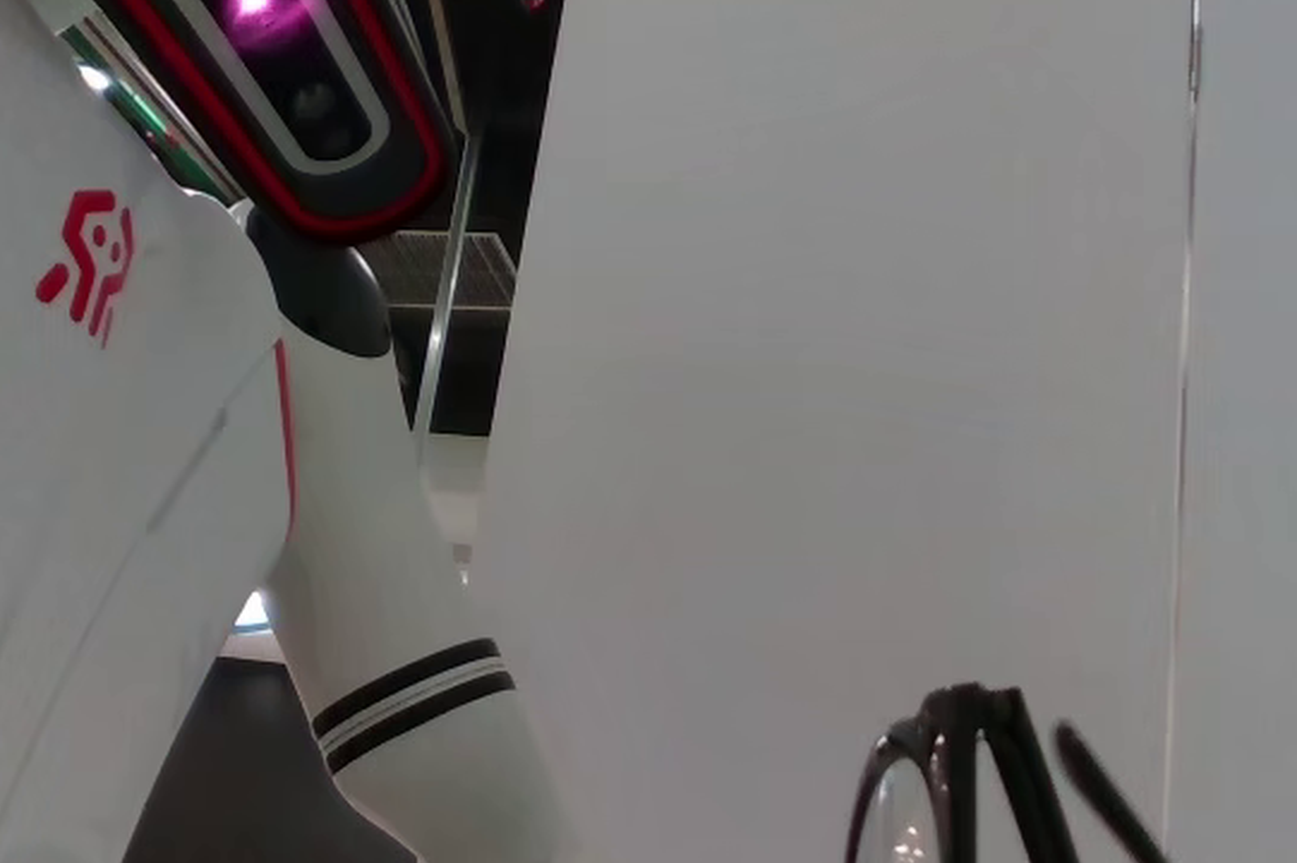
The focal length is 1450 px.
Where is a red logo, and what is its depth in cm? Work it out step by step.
Pixel: (111, 240)
Edges: (71, 316), (109, 192)
Size in the image = sqrt((109 - 71)^2 + (316 - 192)^2) = 130 px
Physical size: about 2.5 cm
Distance from the camera = focal length * physical size / size in the image = 1450 * 2.5 / 130 = 27.9 cm
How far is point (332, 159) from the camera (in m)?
0.319
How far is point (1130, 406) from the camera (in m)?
0.732
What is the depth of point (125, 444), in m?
0.317
